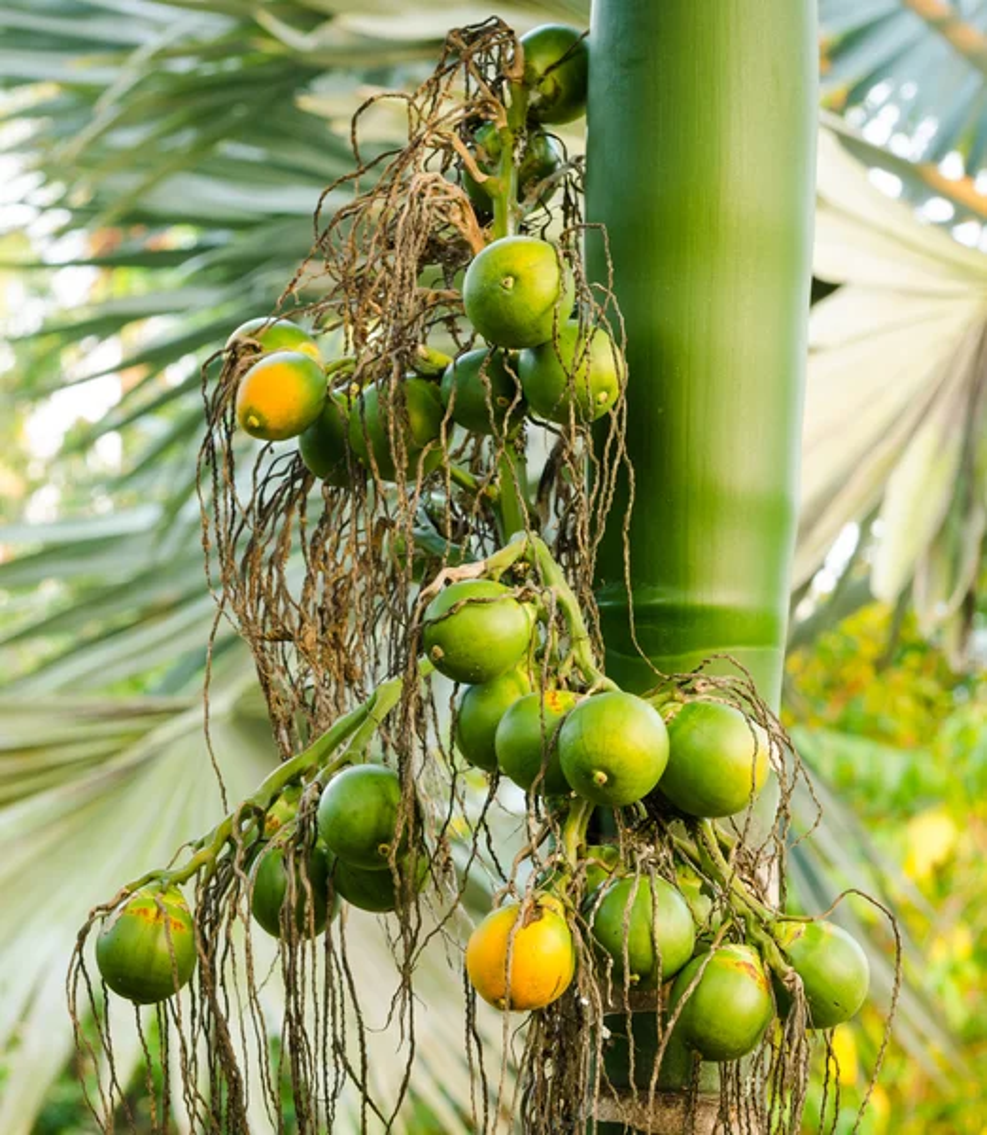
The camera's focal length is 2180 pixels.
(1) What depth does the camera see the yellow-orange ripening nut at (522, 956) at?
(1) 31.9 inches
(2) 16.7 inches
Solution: 1
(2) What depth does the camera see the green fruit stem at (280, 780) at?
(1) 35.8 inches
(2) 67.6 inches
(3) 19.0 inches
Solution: 1
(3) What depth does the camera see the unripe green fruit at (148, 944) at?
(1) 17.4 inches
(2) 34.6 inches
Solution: 2
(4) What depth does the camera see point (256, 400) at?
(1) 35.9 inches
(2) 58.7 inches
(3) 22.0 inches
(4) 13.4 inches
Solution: 1
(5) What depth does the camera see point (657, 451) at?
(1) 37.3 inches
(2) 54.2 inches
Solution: 1
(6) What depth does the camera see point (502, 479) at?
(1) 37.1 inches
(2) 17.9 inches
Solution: 1
